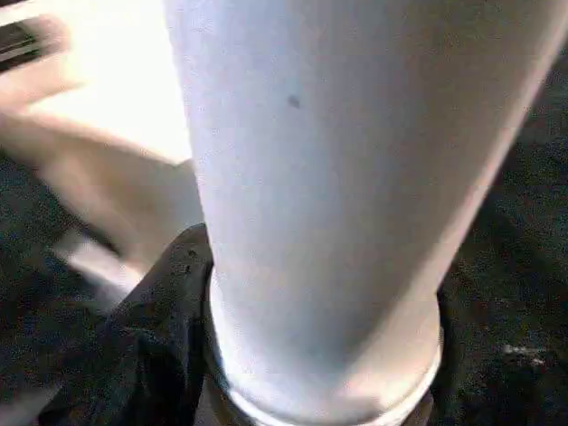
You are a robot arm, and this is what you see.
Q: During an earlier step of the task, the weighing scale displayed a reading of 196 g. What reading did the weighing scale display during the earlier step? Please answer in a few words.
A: 196 g
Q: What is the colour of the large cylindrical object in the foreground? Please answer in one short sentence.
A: The large cylindrical object is white.
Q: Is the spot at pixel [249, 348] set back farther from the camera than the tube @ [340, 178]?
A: yep
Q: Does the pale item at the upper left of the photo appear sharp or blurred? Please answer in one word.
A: Blurred
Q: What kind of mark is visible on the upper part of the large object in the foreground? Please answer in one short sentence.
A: A small dark spot is visible on it.
